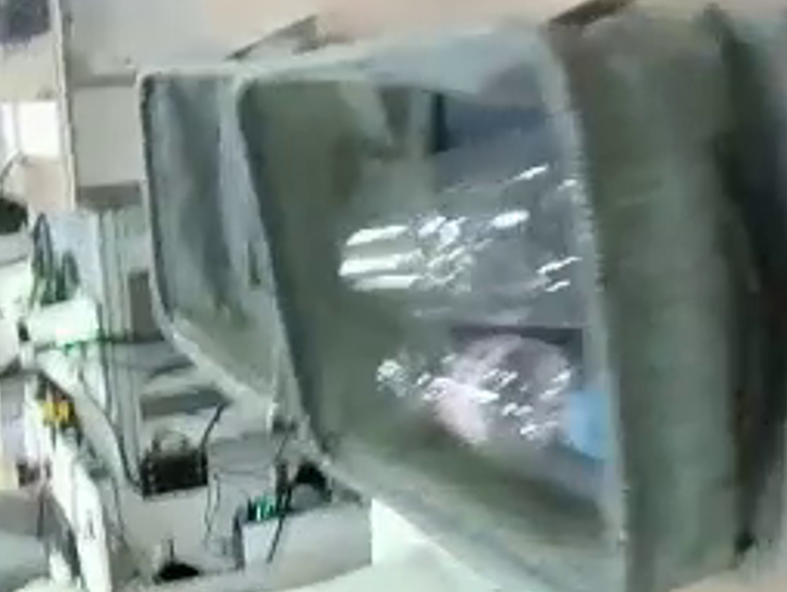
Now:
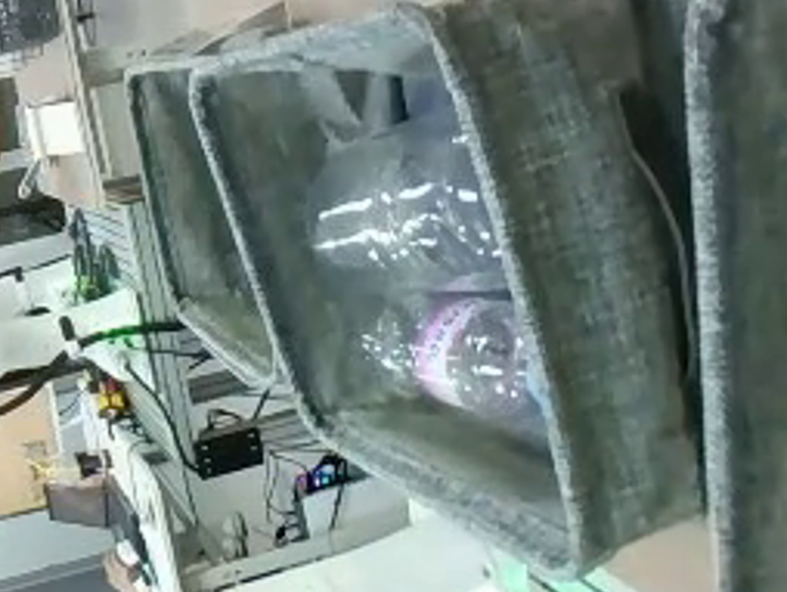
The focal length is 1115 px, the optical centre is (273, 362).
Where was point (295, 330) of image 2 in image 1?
[308, 352]
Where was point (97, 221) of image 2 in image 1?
[61, 226]
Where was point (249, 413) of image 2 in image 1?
[197, 435]
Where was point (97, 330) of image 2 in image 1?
[53, 337]
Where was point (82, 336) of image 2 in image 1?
[36, 341]
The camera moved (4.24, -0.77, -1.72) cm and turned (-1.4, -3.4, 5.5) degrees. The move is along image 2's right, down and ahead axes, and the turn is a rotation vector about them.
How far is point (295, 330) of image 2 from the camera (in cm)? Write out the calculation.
Same point in image 1: (308, 352)
Lens distortion: small
Corrected for the turn = (308, 352) rotated by (1.4, 3.4, -5.5) degrees = (372, 318)
Disparity in x = 372 - 295 = 77 px
Pixels from centre = 372 - 273 = 99 px
Depth = (focal length · move right - pixels from centre · move ahead) / disparity = (1115 · 4.24 - 99 · (-1.72)) / 77 = (4727.6 - (-170.28)) / 77 = 4897.88 / 77 = 63.6 cm
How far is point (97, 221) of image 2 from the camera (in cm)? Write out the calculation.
Same point in image 1: (61, 226)
Lens distortion: small
Corrected for the turn = (61, 226) rotated by (1.4, 3.4, -5.5) degrees = (115, 217)
Disparity in x = 115 - 97 = 18 px
Pixels from centre = 115 - 273 = -158 px
Depth = (focal length · move right - pixels from centre · move ahead) / disparity = (1115 · 4.24 - (-158) · (-1.72)) / 18 = (4727.6 - 271.76) / 18 = 4455.84 / 18 = 247.5 cm
